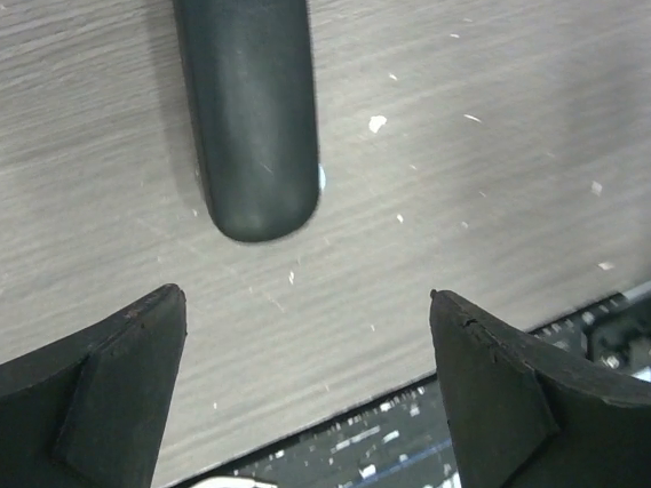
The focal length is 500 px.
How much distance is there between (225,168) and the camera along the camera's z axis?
0.764ft

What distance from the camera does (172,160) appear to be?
0.850 feet

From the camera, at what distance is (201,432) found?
321 mm

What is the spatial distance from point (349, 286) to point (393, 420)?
12.1 centimetres

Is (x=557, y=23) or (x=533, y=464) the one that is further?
(x=557, y=23)

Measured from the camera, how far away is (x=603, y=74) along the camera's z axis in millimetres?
329

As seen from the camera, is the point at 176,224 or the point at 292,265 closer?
the point at 176,224

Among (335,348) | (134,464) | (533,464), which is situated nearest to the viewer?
(533,464)

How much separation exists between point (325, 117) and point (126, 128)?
0.106 meters

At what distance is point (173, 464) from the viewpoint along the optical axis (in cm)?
32.3

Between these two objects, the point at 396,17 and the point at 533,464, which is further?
the point at 396,17

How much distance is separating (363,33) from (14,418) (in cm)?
25.5

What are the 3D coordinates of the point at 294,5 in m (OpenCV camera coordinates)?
(-0.014, -0.111, 0.227)

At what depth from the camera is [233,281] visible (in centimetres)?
29.3

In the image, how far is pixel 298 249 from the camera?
11.81 inches

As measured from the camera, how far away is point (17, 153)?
23.5 centimetres

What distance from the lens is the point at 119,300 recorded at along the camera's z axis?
27.5 cm

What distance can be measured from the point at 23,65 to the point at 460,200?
0.256 m

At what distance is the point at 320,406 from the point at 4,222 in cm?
22.6

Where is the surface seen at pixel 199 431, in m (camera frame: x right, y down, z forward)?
(-0.082, 0.122, 0.321)

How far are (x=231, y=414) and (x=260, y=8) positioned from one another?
0.800 feet

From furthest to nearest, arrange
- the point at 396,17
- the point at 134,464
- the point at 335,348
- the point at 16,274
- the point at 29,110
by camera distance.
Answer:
the point at 335,348, the point at 396,17, the point at 16,274, the point at 29,110, the point at 134,464

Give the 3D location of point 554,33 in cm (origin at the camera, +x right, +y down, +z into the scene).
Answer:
(14.2, -13.1, 30.8)
